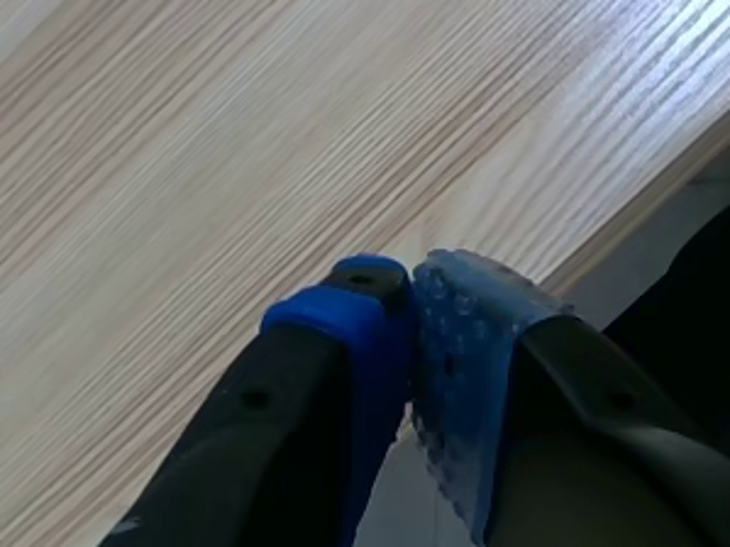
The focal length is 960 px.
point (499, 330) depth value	10.2 cm
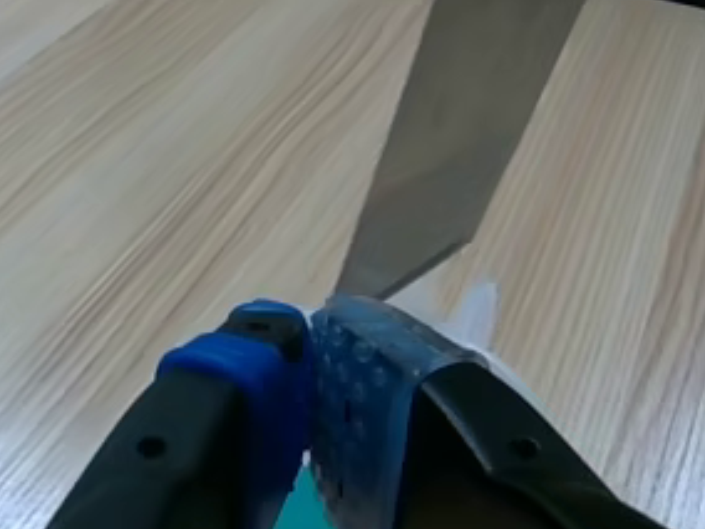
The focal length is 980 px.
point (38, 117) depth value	47.0 cm
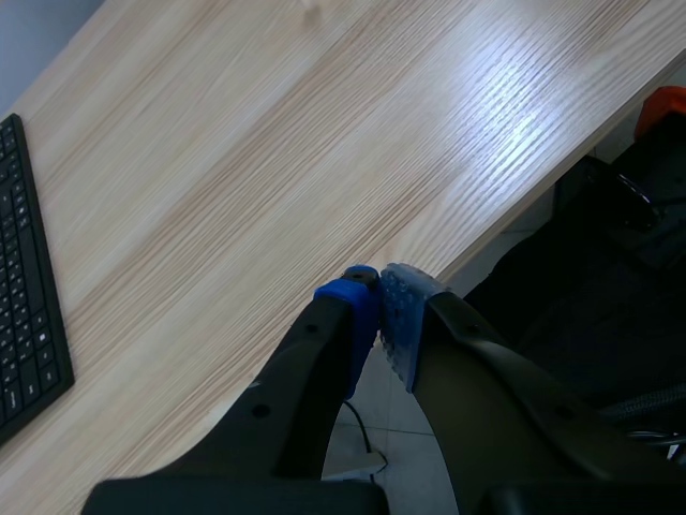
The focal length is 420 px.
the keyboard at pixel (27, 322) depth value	37.6 cm
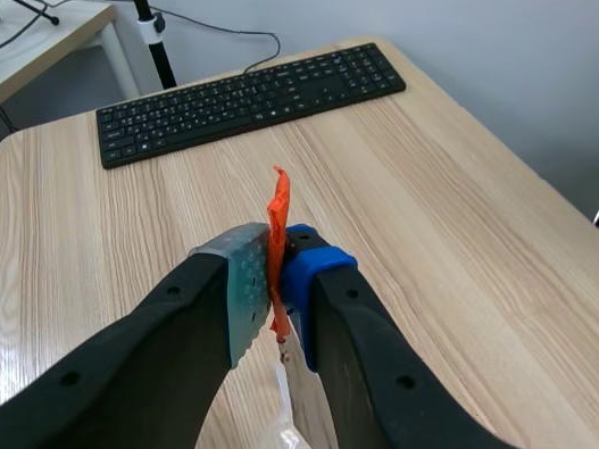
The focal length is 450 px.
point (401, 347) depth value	7.3 cm
